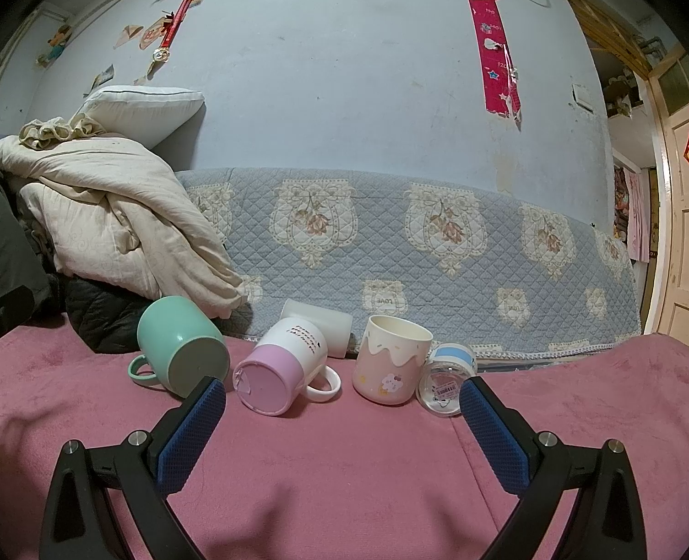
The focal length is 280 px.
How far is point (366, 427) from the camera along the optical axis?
25.9cm

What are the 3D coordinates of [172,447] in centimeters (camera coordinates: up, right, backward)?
(-4.8, -5.0, -6.0)

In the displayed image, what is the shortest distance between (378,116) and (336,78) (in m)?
0.174

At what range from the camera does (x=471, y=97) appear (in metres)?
0.612

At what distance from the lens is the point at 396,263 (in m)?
0.566

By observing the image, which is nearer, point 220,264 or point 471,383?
point 471,383

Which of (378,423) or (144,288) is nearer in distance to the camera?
(378,423)

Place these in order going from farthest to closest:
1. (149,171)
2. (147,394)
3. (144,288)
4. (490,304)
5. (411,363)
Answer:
(490,304) → (149,171) → (144,288) → (411,363) → (147,394)

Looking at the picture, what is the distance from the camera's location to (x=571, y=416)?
0.785 feet

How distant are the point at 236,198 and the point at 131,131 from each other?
33.9 centimetres

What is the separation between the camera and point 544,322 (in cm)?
51.3

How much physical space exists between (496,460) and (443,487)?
0.161 meters

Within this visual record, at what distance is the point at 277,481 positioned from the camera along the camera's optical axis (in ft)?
0.546

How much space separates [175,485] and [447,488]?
0.215m

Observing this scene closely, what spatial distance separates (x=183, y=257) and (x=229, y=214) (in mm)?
255

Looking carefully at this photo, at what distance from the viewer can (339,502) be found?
157 millimetres

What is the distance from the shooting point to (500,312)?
20.77 inches

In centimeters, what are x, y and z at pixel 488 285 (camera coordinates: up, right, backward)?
(-0.7, 30.6, -54.6)

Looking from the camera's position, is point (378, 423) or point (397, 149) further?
point (397, 149)

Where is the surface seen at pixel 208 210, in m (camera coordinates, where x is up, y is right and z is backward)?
(0.169, -0.322, -0.602)

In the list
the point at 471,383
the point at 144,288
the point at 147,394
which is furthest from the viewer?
the point at 144,288

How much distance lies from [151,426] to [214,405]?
0.535 ft

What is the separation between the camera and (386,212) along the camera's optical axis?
1.910 ft
